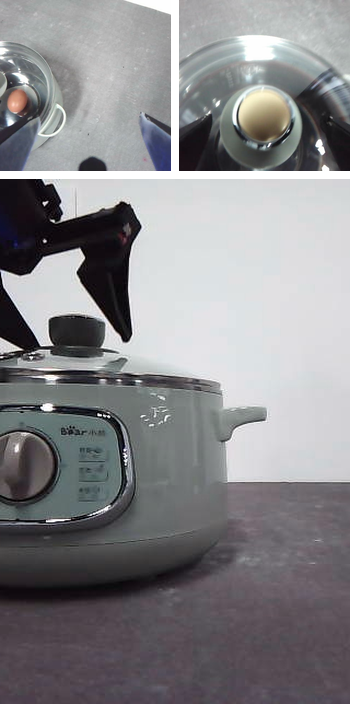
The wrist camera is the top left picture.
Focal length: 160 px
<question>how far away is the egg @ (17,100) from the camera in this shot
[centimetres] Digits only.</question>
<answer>38.8</answer>
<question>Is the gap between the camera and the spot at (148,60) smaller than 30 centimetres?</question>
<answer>no</answer>
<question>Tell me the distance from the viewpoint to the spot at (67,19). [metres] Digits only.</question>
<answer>0.591</answer>
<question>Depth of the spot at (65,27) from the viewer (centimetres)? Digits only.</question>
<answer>57.6</answer>
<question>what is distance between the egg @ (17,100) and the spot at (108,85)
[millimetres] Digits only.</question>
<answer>257</answer>
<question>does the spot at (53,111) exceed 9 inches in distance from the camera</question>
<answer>yes</answer>
